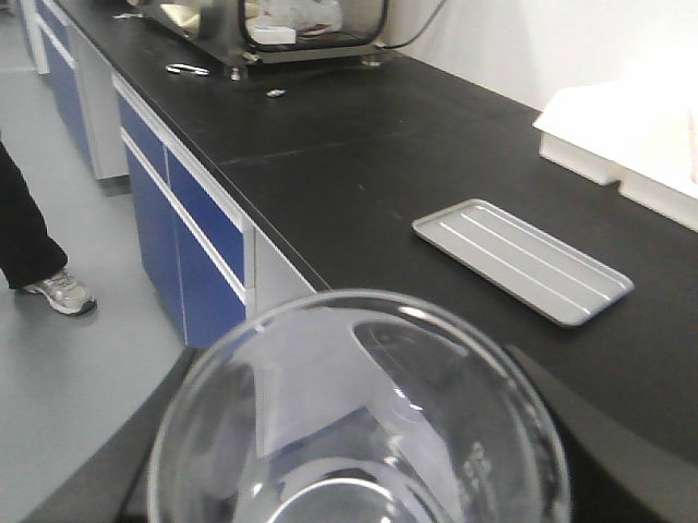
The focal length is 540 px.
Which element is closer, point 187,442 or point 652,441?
point 187,442

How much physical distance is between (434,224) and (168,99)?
0.633 m

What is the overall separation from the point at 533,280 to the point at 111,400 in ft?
3.820

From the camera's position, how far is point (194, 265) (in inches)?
45.76

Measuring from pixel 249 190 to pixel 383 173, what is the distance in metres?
0.228

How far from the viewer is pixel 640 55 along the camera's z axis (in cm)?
98.4

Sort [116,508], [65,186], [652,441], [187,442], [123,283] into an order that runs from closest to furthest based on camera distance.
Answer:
[116,508]
[187,442]
[652,441]
[123,283]
[65,186]

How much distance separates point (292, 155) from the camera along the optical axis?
942mm

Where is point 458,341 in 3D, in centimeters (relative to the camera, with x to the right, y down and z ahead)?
(2.3, 2.0, 11.3)

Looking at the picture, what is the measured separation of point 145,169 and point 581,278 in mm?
1036

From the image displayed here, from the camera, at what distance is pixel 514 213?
2.673ft

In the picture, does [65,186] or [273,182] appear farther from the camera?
[65,186]

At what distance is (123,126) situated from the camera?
54.81 inches

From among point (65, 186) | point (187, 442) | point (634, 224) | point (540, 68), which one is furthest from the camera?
point (65, 186)

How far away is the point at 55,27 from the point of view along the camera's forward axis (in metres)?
1.987

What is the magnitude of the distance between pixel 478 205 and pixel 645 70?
18.15 inches

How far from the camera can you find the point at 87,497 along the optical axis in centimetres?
7.3

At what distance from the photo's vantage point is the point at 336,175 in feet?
2.906

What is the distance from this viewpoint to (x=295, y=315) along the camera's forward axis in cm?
11.7

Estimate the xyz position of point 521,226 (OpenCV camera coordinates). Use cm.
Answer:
(24.5, -2.7, 76.6)

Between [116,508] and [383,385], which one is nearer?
[116,508]

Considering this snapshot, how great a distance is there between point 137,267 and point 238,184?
1.178m

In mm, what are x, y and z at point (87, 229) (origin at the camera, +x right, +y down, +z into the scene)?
(-969, -60, 2029)
